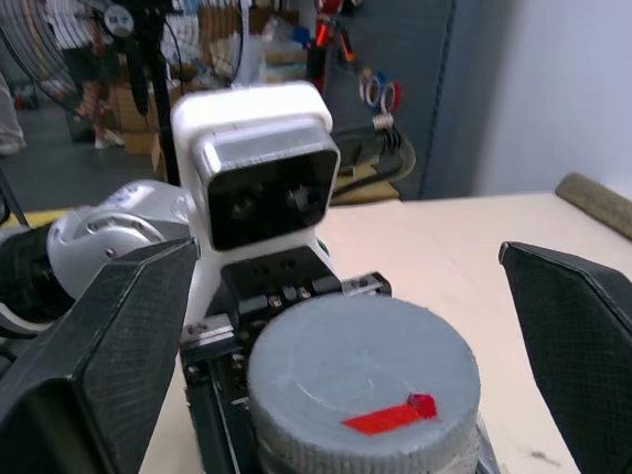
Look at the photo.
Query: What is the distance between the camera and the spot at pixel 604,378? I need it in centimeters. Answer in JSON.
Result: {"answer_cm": 6.7}
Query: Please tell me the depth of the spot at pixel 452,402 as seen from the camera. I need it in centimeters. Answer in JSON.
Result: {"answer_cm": 7.8}
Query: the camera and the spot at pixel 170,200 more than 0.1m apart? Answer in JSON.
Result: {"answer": true}
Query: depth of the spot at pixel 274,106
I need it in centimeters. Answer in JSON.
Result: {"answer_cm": 12.8}
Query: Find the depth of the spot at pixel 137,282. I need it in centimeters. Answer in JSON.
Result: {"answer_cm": 7.0}
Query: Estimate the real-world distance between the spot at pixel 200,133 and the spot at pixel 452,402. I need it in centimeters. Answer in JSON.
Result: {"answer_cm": 9.0}
